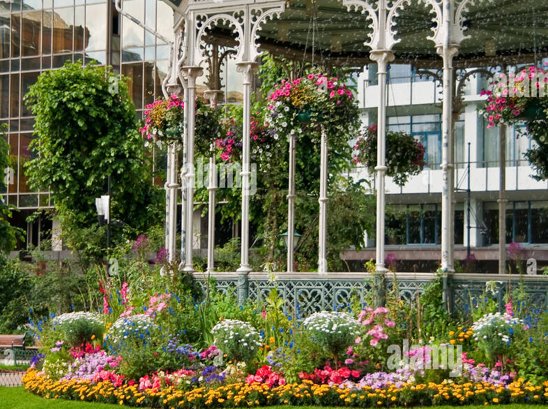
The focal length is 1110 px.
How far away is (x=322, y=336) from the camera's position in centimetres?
1472

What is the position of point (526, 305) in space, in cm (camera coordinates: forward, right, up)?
(1534, 343, -137)

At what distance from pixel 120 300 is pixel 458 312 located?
5.68 m

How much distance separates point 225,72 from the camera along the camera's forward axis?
19.8 metres

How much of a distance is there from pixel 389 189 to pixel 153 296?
119 ft

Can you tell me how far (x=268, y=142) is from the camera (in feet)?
65.6

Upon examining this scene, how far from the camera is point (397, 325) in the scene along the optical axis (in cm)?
1534

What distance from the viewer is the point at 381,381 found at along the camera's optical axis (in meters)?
14.4

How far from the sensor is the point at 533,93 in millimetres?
16702

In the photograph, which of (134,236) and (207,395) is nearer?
(207,395)

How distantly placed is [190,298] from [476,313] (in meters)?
4.42

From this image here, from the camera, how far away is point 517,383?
14.1m

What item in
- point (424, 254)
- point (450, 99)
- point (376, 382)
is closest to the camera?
point (376, 382)

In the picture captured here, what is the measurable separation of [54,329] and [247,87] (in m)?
4.93

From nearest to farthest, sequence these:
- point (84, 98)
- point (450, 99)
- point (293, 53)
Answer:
point (450, 99)
point (293, 53)
point (84, 98)

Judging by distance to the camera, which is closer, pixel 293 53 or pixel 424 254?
pixel 293 53

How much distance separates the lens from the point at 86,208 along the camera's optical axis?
41.9 m

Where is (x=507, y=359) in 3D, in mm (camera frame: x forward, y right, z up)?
(14580, 3022, -1998)

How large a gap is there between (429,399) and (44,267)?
96.5 ft

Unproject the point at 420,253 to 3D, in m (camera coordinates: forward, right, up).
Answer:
(50.72, 6.62, -2.22)

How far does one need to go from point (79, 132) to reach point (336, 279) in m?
26.9

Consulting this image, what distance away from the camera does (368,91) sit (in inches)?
1999

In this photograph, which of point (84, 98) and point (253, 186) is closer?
point (253, 186)
